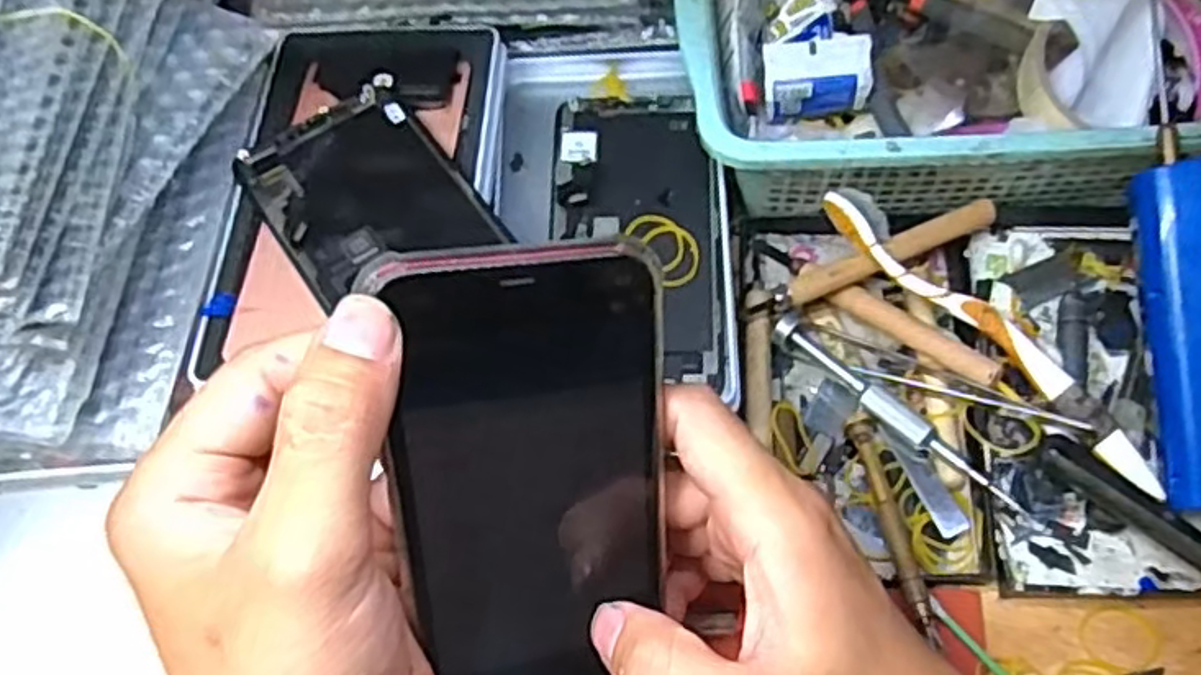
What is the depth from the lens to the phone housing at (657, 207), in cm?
40.7
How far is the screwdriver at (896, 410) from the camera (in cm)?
38.2
